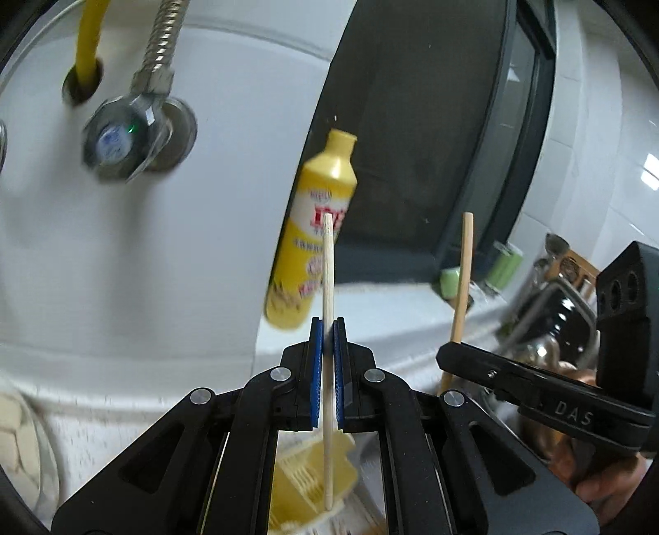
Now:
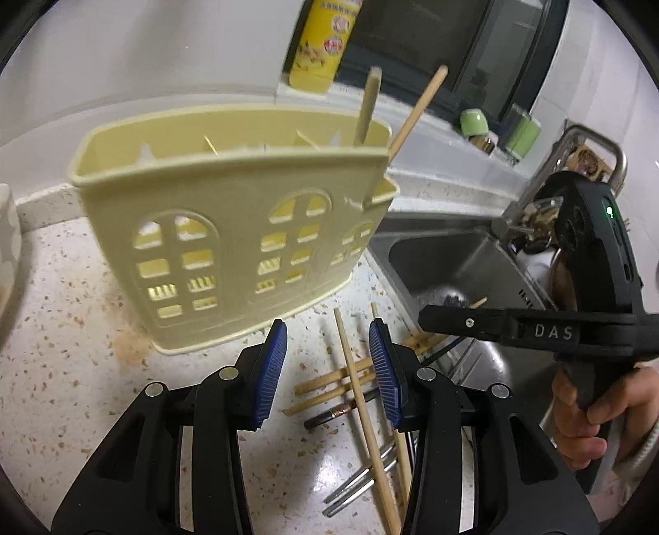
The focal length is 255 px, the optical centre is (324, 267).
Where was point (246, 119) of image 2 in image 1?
hidden
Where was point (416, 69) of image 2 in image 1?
[400, 243]
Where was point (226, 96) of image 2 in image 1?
[207, 362]
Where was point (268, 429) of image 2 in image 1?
out of view
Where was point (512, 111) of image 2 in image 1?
[494, 248]
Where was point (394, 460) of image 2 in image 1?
out of view
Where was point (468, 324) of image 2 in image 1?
moved
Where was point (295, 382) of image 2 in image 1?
out of view
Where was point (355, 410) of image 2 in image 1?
out of view
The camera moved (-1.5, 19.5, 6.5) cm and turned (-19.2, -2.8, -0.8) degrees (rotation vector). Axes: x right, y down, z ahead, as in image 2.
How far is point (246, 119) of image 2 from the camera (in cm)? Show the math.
Same point in image 1: hidden, so can't triangulate
Depth: about 12.6 cm
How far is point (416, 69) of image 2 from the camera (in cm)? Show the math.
Same point in image 1: (400, 243)
Lens distortion: too large to triangulate
Depth: about 36.0 cm
